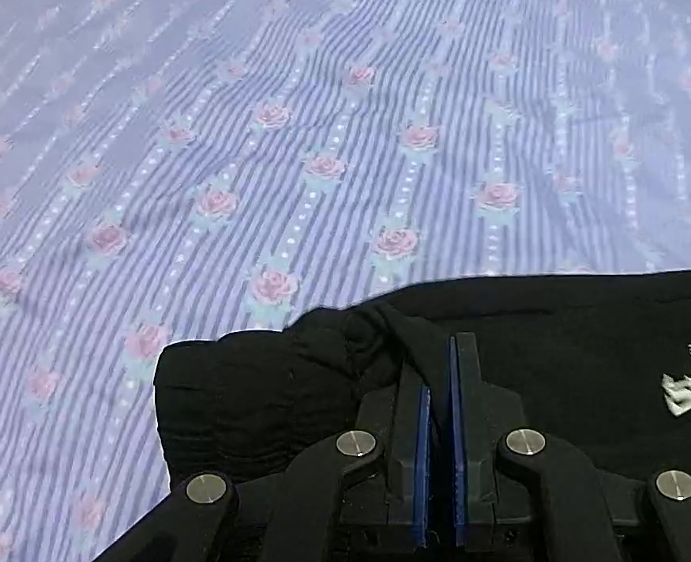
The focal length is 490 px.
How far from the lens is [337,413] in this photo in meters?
0.14

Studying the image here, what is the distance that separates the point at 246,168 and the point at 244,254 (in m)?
0.06

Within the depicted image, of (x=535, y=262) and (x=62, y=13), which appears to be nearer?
(x=535, y=262)

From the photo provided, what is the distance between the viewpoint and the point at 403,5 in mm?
402

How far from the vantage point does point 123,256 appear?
24.2 centimetres

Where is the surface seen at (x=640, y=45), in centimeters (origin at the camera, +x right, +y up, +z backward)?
(30.9, 24.9, -40.3)

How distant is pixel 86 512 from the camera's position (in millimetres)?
175

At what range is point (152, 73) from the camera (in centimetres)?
33.0

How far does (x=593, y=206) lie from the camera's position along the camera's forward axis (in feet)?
0.89

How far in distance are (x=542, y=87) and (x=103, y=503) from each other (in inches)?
15.56

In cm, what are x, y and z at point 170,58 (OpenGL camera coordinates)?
(-14.6, 16.9, -34.1)

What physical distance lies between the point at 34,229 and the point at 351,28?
0.955ft

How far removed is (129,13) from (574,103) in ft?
1.36

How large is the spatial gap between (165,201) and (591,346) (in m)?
0.23

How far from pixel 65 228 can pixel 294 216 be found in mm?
139

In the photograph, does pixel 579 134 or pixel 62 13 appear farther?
pixel 62 13

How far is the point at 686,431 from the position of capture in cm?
15.8

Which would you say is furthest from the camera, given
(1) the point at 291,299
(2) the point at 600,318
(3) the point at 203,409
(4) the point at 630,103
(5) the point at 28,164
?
(4) the point at 630,103

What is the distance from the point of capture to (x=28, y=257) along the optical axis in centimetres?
23.9

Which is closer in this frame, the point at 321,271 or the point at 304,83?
the point at 321,271

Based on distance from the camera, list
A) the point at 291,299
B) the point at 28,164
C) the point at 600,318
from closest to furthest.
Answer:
the point at 600,318, the point at 291,299, the point at 28,164

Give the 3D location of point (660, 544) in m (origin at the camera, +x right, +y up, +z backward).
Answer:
(0.042, -0.040, -0.051)

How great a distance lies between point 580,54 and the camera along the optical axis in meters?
0.38
